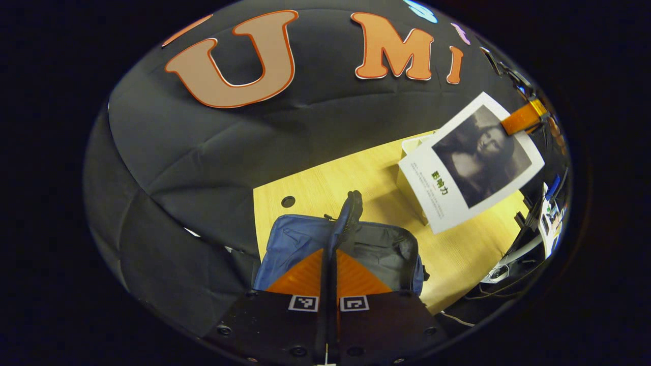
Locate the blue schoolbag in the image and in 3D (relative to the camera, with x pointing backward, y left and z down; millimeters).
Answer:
[297,239], at (-391, 67, 157)

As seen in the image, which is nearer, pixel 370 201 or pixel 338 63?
pixel 338 63

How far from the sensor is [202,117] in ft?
1.039

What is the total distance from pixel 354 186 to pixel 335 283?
54.7 cm

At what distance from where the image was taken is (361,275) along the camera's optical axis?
0.095 meters

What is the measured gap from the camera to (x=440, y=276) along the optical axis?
0.315 meters

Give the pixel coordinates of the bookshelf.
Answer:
(409, 190)

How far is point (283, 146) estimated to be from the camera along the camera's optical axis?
21.54 inches

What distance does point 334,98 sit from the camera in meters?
0.433

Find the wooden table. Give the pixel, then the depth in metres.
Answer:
(325, 188), 0.635 metres

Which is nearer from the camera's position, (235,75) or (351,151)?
(235,75)

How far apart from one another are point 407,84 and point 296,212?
0.693m

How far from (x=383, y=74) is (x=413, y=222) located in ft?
1.822

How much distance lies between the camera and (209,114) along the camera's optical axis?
1.063 ft

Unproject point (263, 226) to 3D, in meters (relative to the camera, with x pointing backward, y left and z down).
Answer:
(-0.559, 0.225, 0.177)

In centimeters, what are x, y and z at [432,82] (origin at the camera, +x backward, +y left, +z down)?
(-42.4, -44.4, -48.1)

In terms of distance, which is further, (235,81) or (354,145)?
(354,145)

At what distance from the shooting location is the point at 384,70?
361 millimetres

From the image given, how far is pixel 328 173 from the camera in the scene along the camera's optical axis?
68.4 cm

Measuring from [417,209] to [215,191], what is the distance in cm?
73.6

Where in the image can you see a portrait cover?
[473,162]
